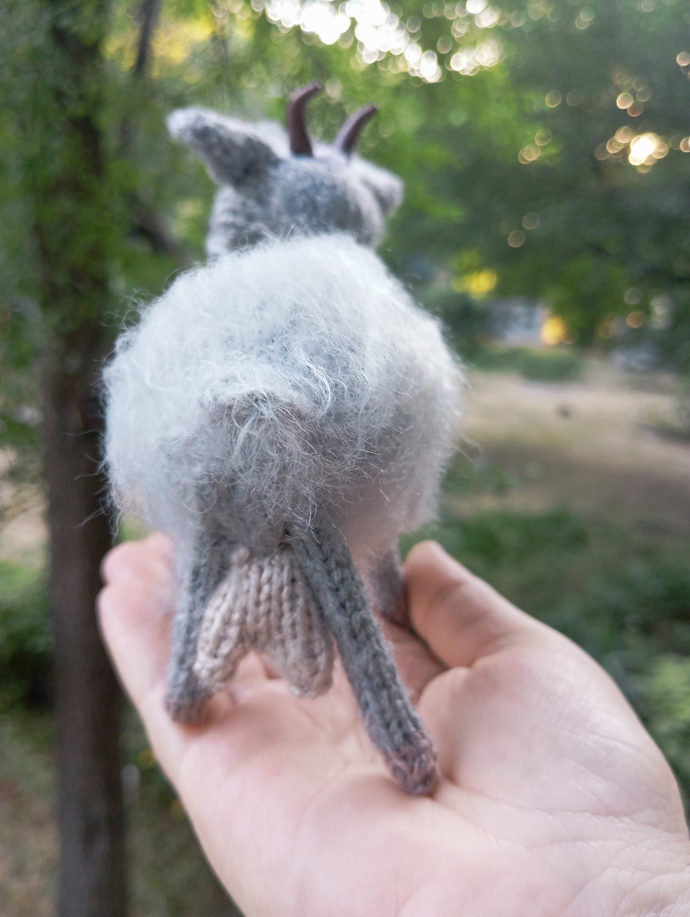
What's the end-to-end length of the goat ear seen at column 225, row 144, in cm? Number only.
2.4

Compute the depth of the goat ear seen at column 225, row 144 in camera coordinates. [cm] Number only.
13.4

distance from the goat ear seen at column 225, row 144 to the knitted goat leg seen at column 367, row 660, in cm? Number only.
10.6

How long is the knitted goat leg seen at column 367, row 660 from one end to the other, in cm? Number only.
5.3

How far should the jaws open to grab the goat ear seen at column 225, row 144, in cm? Number only.
1.2

Give your best guess for how wide the knitted goat leg seen at column 367, row 660 is. [cm] Number only.
0.9

